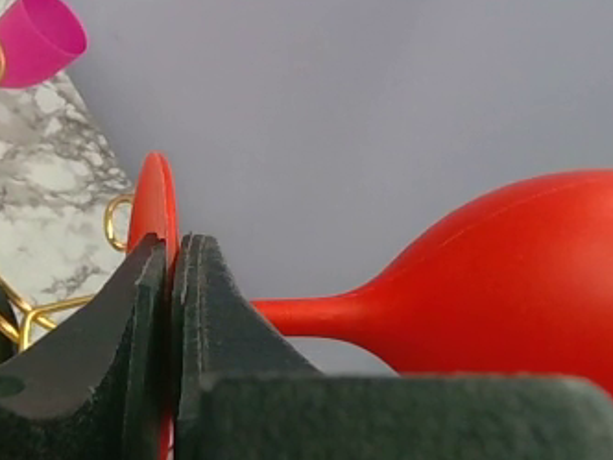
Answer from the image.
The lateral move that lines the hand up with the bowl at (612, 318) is 97 millimetres right.
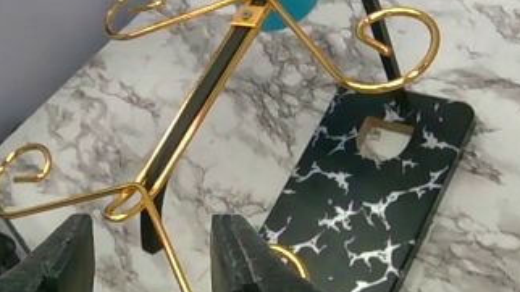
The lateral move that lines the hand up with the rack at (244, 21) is 49 millimetres right.
